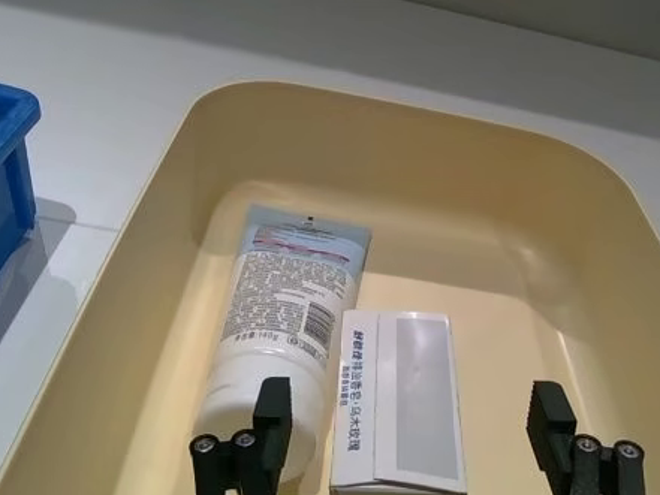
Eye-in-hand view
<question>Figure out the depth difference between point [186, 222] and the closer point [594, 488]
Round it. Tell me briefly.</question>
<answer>by 7 inches</answer>
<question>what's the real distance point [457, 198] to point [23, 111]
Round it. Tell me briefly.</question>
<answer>Somewhere around 10 inches.</answer>
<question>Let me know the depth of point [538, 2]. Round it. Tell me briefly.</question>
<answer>28 inches, roughly.</answer>
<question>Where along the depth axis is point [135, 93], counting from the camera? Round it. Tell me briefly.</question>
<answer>Depth: 18 inches.</answer>
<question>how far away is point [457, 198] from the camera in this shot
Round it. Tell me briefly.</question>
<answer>15 inches, roughly.</answer>
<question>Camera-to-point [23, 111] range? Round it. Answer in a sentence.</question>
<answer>It's about 11 inches away.</answer>
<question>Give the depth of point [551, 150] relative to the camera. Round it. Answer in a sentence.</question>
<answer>Its depth is about 14 inches.</answer>
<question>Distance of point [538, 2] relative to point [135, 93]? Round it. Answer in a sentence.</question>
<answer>They're about 21 inches apart.</answer>
